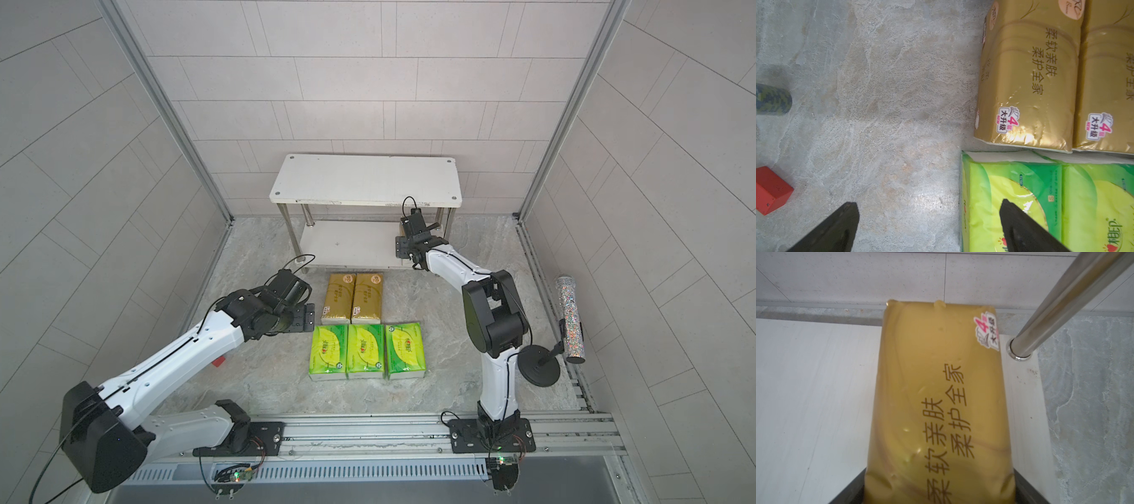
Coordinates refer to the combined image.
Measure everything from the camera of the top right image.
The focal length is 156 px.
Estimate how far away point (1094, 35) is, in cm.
16.0
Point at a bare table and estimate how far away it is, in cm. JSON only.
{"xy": [882, 94], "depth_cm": 22.7}
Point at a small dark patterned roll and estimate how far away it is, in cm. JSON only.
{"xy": [761, 97], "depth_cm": 19.4}
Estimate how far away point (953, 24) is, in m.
0.222
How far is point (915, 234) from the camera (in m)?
0.225
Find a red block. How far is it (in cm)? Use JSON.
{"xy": [763, 189], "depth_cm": 20.7}
